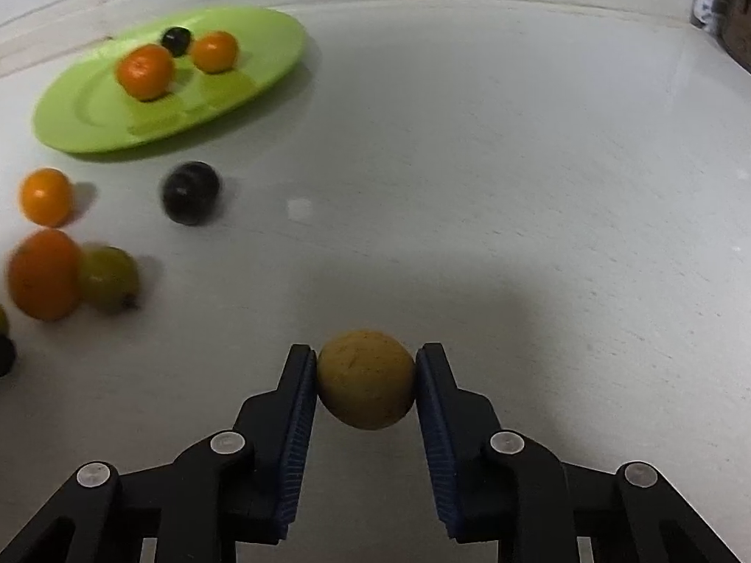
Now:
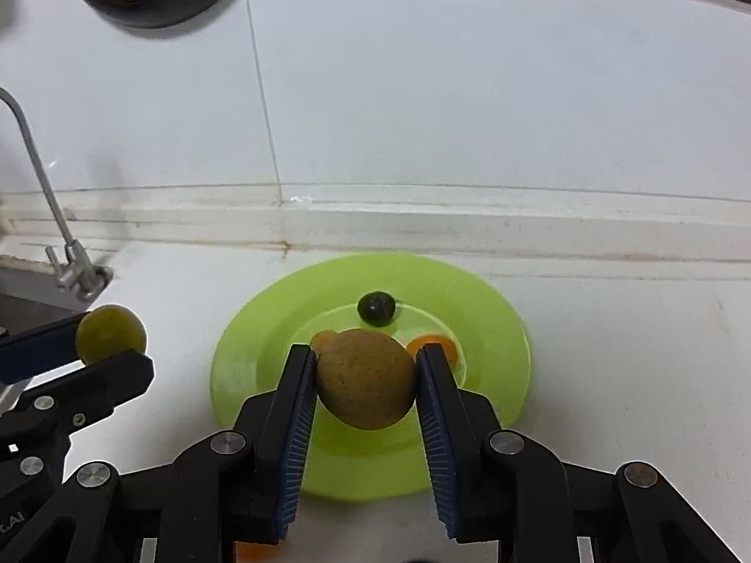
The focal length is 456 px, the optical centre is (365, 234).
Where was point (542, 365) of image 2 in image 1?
[323, 57]
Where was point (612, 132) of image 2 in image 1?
out of view
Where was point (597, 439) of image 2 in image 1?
[377, 92]
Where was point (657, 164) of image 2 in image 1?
out of view
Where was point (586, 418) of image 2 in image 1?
[365, 81]
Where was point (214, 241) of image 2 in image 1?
[50, 56]
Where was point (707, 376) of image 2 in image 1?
[500, 57]
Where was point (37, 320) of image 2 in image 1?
out of view
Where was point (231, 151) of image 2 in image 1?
out of view
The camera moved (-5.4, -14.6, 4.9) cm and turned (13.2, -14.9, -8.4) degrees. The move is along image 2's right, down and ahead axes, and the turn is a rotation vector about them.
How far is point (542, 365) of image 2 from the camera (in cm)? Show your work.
Match in image 1: (323, 57)
Lens distortion: too large to triangulate
Depth ≈ 29.3 cm
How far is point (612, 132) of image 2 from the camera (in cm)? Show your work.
Match in image 1: out of view, so can't triangulate
Depth ≈ 33.4 cm
